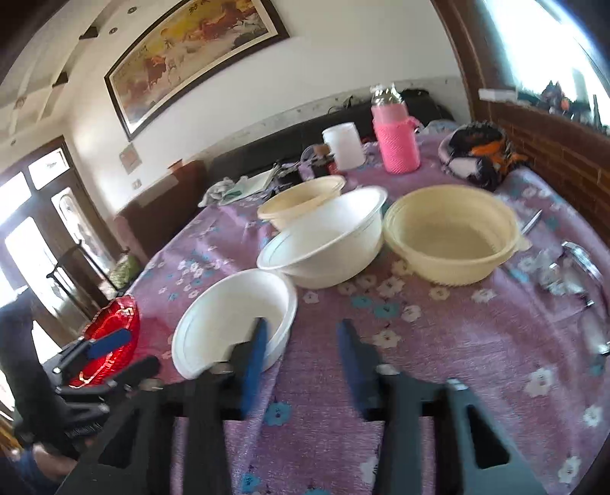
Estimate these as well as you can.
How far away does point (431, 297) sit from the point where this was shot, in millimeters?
188mm
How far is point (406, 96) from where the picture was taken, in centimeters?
118.7cm
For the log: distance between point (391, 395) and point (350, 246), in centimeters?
13.8cm
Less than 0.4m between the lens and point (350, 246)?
Yes
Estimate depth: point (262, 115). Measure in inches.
62.1in
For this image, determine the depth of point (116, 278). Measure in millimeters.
1557mm
